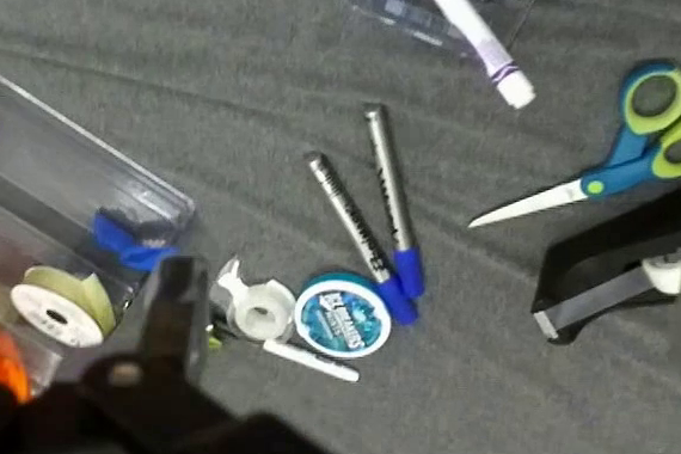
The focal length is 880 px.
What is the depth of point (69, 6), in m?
0.636
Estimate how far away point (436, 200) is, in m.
0.658
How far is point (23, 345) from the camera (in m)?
0.723
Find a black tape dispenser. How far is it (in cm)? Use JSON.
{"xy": [612, 268], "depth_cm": 57.7}
